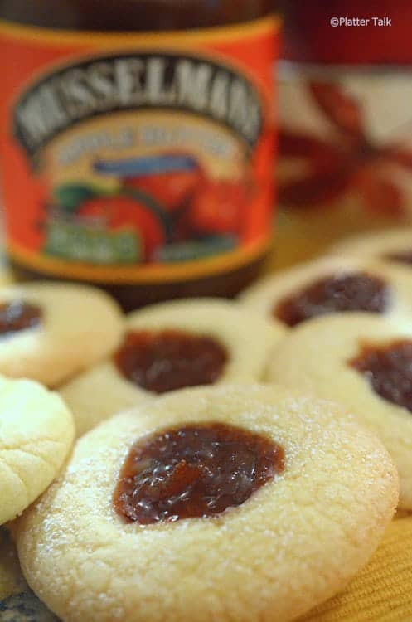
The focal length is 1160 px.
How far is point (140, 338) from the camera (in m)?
0.274
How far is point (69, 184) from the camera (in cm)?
28.9
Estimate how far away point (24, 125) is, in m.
0.290
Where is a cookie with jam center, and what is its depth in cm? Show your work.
Pixel: (173, 357)
Edge pixels: (64, 398), (279, 323)
Size in the image = √((279 - 64)² + (398 - 323)²) = 228 px
Real size ≈ 5.3 cm
Depth = focal length · real size / size in the image = 1160 · 5.3 / 228 = 27.0 cm
